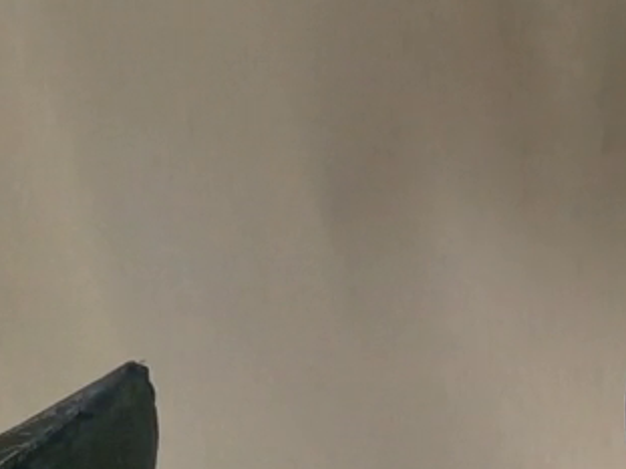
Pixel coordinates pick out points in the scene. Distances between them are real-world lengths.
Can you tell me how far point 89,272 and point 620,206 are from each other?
0.469 feet

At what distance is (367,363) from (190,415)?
2.25 inches

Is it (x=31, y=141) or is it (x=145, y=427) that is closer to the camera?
(x=145, y=427)

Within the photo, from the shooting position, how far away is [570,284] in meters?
0.206

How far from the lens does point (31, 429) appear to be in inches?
4.46

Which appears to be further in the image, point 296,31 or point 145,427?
point 296,31

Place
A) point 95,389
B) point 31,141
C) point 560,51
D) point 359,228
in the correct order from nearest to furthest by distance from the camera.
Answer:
point 95,389 → point 560,51 → point 359,228 → point 31,141

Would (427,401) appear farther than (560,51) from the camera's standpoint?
Yes

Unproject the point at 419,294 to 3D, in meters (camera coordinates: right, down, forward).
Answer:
(0.027, 0.015, 0.219)

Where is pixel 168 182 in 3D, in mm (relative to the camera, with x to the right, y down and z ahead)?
(-37, -13, 231)

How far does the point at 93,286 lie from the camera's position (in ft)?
0.815

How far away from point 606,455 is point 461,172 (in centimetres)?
8.4

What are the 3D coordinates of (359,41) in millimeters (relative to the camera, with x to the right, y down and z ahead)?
(11, -45, 204)

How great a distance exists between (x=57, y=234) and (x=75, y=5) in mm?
62

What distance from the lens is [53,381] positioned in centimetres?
26.3

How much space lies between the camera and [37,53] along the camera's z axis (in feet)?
0.757

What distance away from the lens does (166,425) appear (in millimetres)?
257

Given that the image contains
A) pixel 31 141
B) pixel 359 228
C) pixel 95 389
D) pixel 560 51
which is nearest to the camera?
pixel 95 389

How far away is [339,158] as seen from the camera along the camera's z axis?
21.5cm

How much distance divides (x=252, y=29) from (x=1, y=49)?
6.9 cm

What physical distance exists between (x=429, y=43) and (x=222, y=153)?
6.0cm

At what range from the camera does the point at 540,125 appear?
19.7 cm

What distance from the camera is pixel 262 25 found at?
210mm
